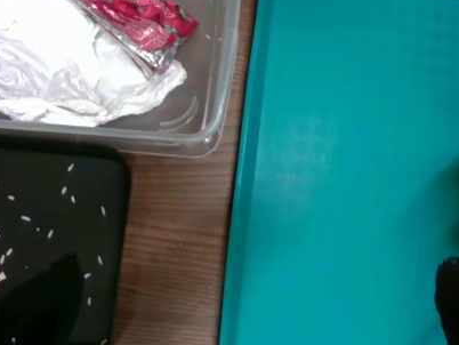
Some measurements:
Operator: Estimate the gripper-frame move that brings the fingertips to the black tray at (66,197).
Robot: left 15.6 cm; down 10.0 cm; forward 17.6 cm
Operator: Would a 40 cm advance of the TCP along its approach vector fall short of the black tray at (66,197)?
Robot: nope
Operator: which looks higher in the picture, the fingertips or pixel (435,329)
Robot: the fingertips
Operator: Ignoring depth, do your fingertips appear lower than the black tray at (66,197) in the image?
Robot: yep
